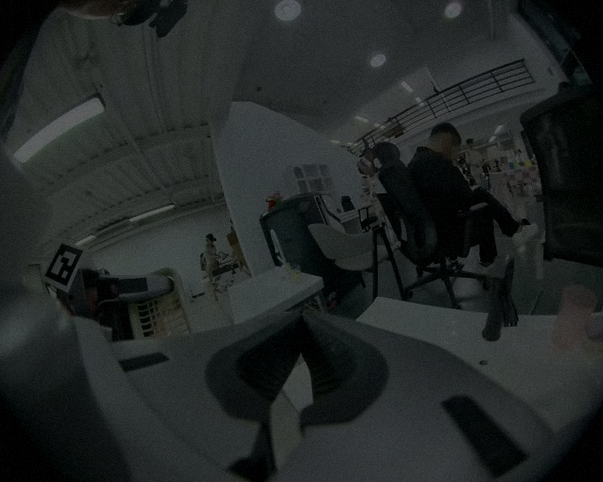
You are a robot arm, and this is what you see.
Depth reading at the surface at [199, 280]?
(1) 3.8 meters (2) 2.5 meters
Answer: (1) 3.8 meters
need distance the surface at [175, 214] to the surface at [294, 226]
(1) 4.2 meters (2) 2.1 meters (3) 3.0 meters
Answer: (1) 4.2 meters
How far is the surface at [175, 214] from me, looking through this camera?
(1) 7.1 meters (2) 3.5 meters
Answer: (2) 3.5 meters
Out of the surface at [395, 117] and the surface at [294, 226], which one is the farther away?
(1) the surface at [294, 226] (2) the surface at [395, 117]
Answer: (2) the surface at [395, 117]
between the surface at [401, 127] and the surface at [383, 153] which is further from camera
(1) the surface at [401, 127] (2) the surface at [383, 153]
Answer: (1) the surface at [401, 127]
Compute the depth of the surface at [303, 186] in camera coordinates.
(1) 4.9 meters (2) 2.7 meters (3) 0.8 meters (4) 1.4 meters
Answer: (2) 2.7 meters
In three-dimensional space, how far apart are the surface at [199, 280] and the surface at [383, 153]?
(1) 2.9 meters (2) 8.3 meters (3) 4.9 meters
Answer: (3) 4.9 meters
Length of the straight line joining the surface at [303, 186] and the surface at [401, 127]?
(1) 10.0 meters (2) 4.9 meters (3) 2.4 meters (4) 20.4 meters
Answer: (2) 4.9 meters
